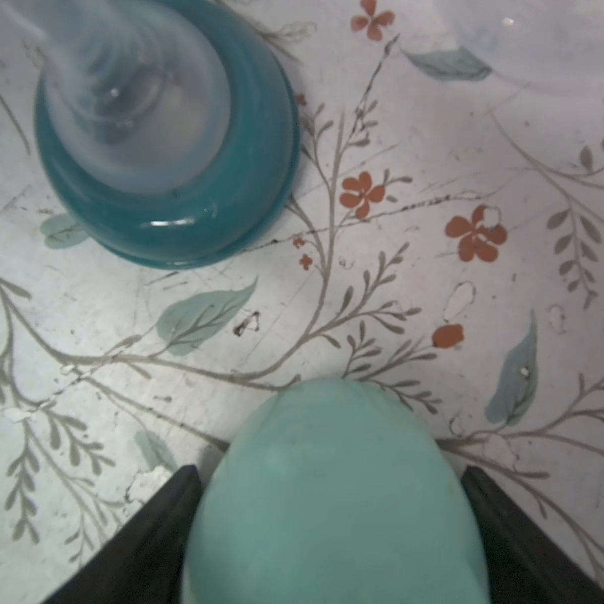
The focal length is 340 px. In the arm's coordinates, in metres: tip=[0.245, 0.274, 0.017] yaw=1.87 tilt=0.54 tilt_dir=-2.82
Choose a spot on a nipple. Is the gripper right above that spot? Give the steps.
Nipple: at (165, 136)
Where the gripper would land: (333, 481)
Error right in the image ≈ -0.039 m
Error up in the image ≈ 0.083 m
Image right, in the arm's axes = (cos(yaw), sin(yaw)) = (cos(1.87), sin(1.87)) = (-0.295, 0.956)
Image up, in the arm's axes = (-sin(yaw), cos(yaw)) = (-0.956, -0.295)
Move = error right · image right + error up · image up = -0.039 · (-0.295, 0.956) + 0.083 · (-0.956, -0.295) = (-0.068, -0.062) m
New position = tip + move = (0.245, 0.274) + (-0.068, -0.062) = (0.177, 0.212) m
Length of the move = √((-0.068)² + (-0.062)²) = 0.092 m
Lined up (within 0.02 m)? 0.092 ≥ 0.02, so no
